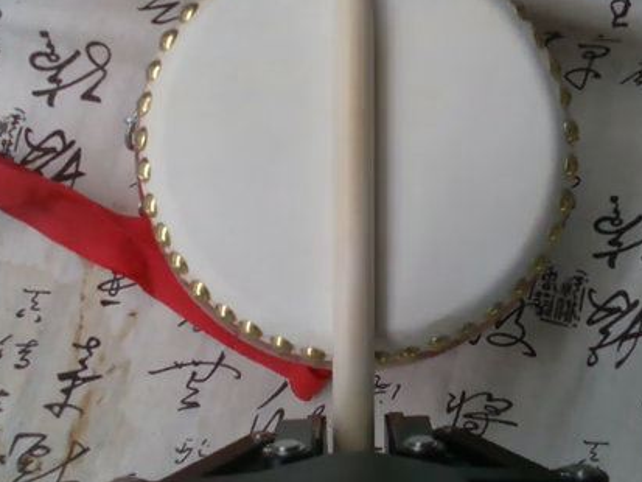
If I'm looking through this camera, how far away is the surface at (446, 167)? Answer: 249 millimetres
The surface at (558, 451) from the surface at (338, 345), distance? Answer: 185 millimetres
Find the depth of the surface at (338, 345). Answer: 240 millimetres
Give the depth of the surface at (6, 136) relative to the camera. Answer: 366 millimetres
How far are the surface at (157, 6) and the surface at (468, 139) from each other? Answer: 194 millimetres
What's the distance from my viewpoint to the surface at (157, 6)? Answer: 362 millimetres
